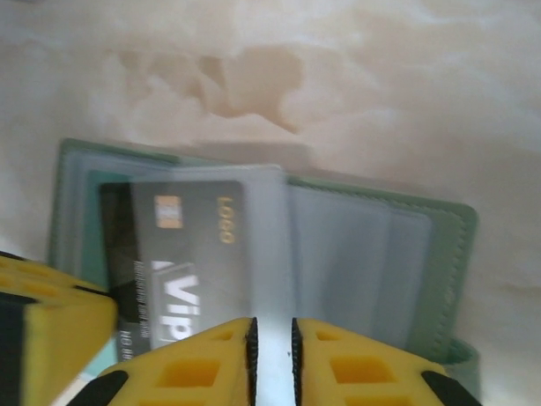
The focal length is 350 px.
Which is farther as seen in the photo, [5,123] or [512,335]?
[5,123]

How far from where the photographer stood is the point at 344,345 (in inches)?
2.86

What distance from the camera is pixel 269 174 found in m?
0.114

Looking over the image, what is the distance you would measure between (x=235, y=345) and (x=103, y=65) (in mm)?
126

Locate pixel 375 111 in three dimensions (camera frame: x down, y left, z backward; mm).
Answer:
(-29, -33, -109)

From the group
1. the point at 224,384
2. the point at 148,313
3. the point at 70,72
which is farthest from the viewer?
the point at 70,72

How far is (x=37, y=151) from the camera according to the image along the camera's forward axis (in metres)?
0.156

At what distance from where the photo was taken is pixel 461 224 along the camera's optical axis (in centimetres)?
10.4

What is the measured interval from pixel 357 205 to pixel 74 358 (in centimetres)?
10.0

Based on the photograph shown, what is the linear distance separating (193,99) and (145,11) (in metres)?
0.040

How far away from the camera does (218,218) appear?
0.114m

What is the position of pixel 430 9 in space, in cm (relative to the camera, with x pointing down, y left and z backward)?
(-5.8, -4.8, -10.2)

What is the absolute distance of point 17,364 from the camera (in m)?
0.090

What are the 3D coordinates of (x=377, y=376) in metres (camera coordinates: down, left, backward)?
(0.035, -0.022, -0.069)

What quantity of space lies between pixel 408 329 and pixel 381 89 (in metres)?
0.077

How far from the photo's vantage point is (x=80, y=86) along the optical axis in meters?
0.145

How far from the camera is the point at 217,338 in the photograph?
0.079 m

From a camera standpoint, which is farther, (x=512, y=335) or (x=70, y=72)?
(x=70, y=72)

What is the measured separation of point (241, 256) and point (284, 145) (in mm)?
40

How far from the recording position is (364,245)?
112 millimetres

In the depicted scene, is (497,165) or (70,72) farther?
(70,72)

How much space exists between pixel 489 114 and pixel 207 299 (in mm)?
105

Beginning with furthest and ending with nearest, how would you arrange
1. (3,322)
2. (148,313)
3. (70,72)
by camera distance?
(70,72) > (148,313) > (3,322)
